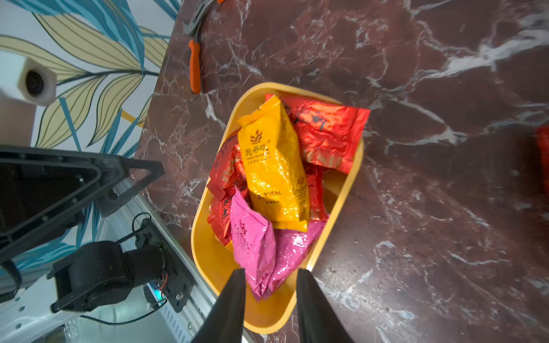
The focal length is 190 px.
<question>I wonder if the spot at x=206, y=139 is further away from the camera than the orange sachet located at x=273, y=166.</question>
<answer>yes</answer>
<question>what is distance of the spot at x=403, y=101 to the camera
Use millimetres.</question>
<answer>It's roughly 208 millimetres from the lens.</answer>
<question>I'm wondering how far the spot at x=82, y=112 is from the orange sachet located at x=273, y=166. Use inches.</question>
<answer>Looks like 21.1 inches.</answer>
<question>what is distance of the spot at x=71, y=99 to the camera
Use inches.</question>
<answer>Roughly 16.9 inches.</answer>
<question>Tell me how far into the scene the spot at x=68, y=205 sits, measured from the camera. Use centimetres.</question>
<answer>That's 12.1 centimetres.</answer>
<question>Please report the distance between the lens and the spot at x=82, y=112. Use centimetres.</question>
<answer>Close to 45.1 centimetres.</answer>
